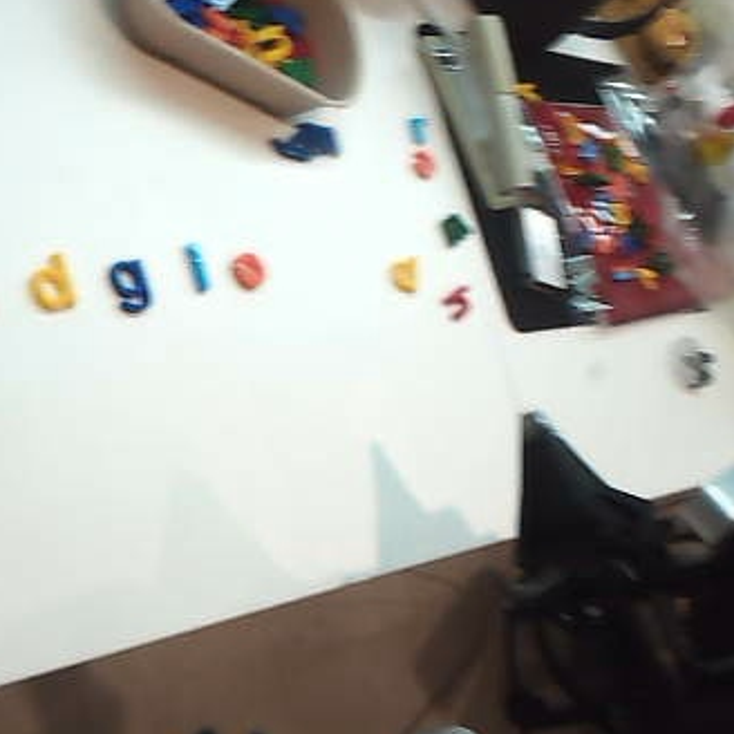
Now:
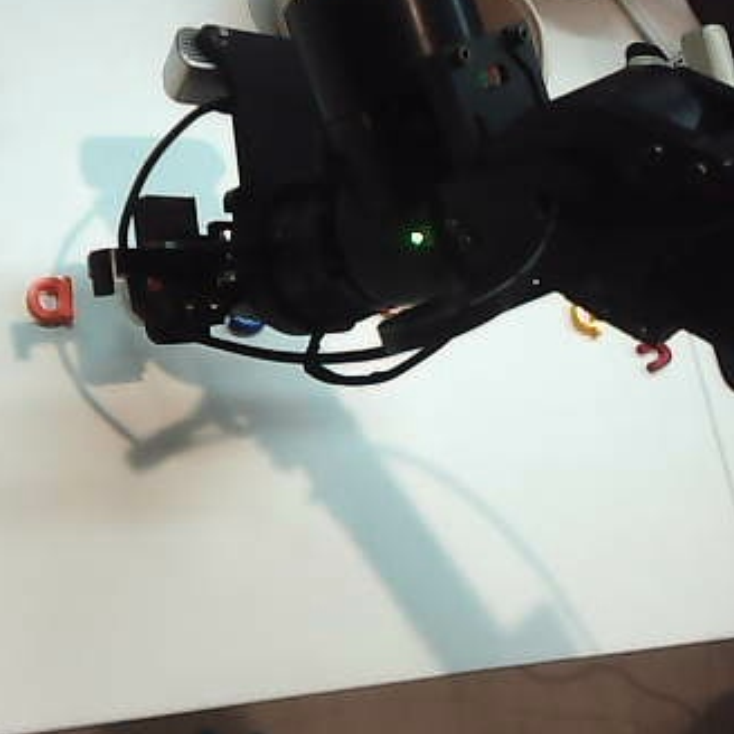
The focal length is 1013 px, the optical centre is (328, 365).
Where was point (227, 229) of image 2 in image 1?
moved
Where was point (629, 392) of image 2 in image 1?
[438, 338]
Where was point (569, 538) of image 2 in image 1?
[400, 464]
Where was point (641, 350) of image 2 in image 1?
[447, 301]
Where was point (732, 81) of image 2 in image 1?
[510, 69]
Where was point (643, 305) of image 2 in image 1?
moved
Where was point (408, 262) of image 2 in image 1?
moved
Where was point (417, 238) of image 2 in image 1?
moved
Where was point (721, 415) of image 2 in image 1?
[505, 350]
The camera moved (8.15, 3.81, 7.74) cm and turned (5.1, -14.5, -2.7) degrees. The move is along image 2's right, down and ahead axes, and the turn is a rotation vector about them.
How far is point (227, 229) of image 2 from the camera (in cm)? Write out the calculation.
In image 1: it moved, so can't triangulate
Depth by eye ≈ 41.1 cm
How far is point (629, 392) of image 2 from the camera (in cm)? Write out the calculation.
In image 1: (438, 338)
Lens distortion: small
With the camera's turn undone = (438, 338) rotated by (-5.1, 14.5, 2.7) degrees = (710, 442)
Shift in x = 710 - 629 = 81 px
Pixels from centre = 710 - 328 = 382 px
Depth = (focal length × move right - pixels from centre × move ahead) / shift = (1013 × 8.15 - 382 × 7.74) / 81 = (8255.95 - 2956.68) / 81 = 5299.27 / 81 = 65.4 cm
